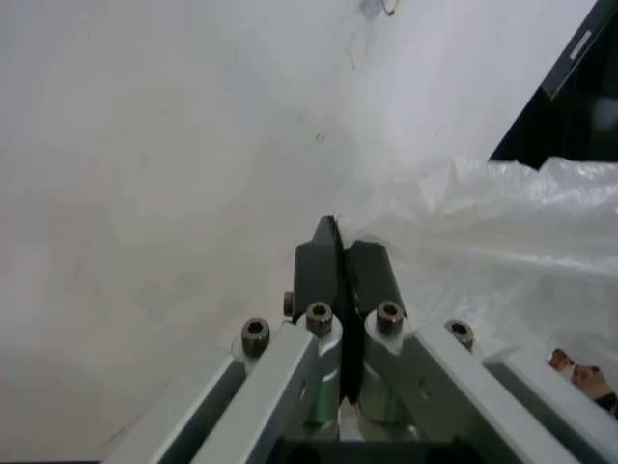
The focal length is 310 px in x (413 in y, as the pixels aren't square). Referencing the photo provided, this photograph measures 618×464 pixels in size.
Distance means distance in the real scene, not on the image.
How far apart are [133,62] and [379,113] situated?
1.045 feet

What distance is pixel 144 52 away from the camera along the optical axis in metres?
0.26

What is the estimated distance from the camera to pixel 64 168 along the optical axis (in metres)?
0.26

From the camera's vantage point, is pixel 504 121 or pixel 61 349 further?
pixel 504 121

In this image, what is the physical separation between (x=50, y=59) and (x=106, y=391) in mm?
282

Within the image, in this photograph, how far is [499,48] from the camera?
0.56m

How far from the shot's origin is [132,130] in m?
0.28

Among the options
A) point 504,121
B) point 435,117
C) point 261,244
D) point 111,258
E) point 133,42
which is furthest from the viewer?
point 504,121

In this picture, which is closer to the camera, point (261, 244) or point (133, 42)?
point (133, 42)

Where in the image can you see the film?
(492, 241)

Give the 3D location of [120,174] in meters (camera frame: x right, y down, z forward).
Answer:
(-0.167, -0.042, 0.286)

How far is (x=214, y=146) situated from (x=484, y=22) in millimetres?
466

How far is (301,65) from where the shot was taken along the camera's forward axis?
0.35 metres

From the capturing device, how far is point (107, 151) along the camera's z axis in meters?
0.27

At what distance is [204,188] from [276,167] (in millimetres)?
91

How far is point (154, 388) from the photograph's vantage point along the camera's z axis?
1.357 ft

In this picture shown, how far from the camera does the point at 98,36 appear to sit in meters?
0.24

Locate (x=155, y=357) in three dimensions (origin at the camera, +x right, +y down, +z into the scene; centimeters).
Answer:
(-18.6, 11.4, 39.5)
